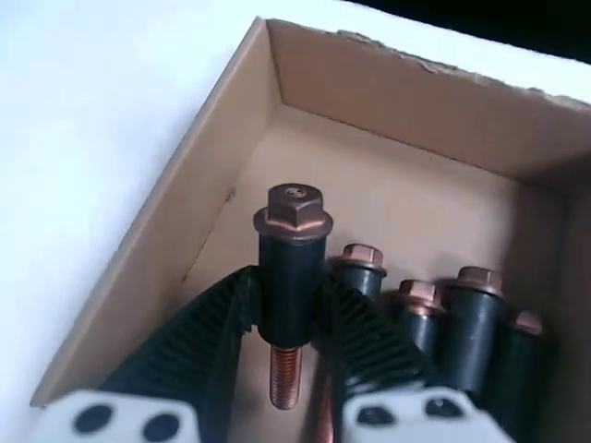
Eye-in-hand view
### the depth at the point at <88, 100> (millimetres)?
226 millimetres.

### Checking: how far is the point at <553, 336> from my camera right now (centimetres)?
15.1 centimetres.

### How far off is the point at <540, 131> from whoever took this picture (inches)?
6.4 inches.

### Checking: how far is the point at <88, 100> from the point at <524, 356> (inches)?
9.4 inches.

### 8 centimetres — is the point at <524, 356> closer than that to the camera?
No.

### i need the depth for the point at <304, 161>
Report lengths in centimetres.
20.3 centimetres.

